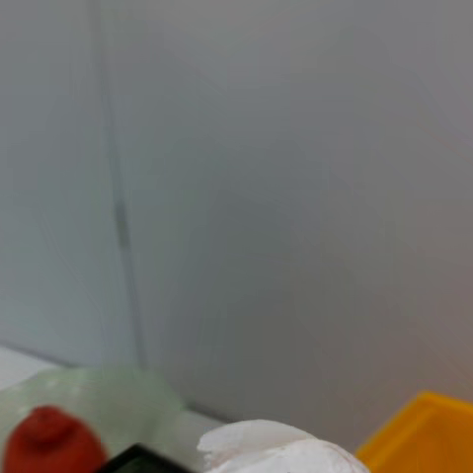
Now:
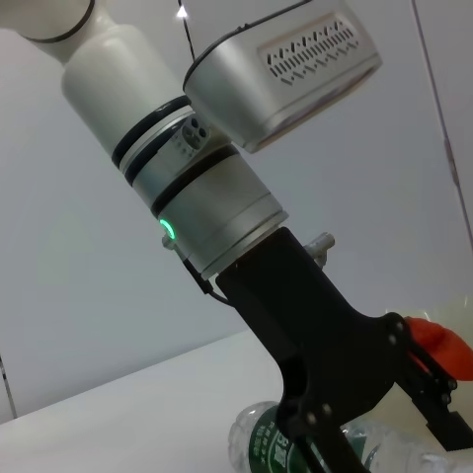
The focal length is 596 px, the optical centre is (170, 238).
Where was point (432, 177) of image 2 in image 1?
[105, 234]
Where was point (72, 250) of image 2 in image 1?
out of view
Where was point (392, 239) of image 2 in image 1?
[72, 280]
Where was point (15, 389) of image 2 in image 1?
out of view
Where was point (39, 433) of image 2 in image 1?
out of view
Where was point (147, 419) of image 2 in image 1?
out of view
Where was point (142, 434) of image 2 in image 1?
out of view
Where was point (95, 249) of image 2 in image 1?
out of view
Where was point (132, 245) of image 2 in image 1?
out of view
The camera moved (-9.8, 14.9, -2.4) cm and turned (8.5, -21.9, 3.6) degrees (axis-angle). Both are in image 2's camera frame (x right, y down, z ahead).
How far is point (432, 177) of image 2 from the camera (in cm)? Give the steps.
Match in image 1: (105, 234)
Lens distortion: small
Corrected for the turn = (105, 234) rotated by (-8.5, 21.9, -3.6) degrees = (341, 322)
Shift in y = 322 - 177 = 145 px
Pixels from centre = 322 - 238 = 84 px
Depth = (focal length × move down - pixels from centre × move ahead) / shift = (596 × 14.9 - 84 × (-2.4)) / 145 = (8880.4 - (-201.6)) / 145 = 9082 / 145 = 62.6 cm
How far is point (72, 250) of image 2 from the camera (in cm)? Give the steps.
Match in image 1: out of view, so can't triangulate
Estimated depth ≈ 84.8 cm
